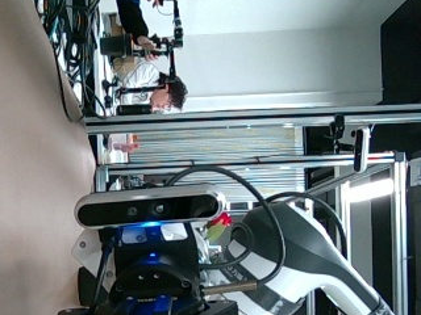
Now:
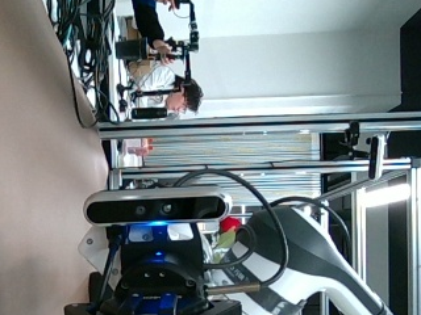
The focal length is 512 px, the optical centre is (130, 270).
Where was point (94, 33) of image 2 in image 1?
[80, 26]
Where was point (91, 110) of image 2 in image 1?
[78, 105]
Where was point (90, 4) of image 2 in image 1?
out of view
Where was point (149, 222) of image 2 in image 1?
moved
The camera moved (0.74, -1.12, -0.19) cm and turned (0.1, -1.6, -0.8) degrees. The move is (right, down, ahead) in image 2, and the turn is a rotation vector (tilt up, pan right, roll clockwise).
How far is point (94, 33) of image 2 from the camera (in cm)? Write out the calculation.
Same point in image 1: (80, 26)
Lens distortion: small
With the camera's turn undone = (80, 26) rotated by (-0.1, 1.6, 0.8) degrees = (98, 27)
Disparity in y = 27 − 33 = -6 px, too small to triangulate
Depth ≈ 112.8 cm
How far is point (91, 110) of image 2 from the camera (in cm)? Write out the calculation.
Same point in image 1: (78, 105)
Lens distortion: small
With the camera's turn undone = (78, 105) rotated by (-0.1, 1.6, 0.8) degrees = (95, 106)
Disparity in x = 95 − 91 = 4 px, too small to triangulate
Depth ≈ 129.8 cm
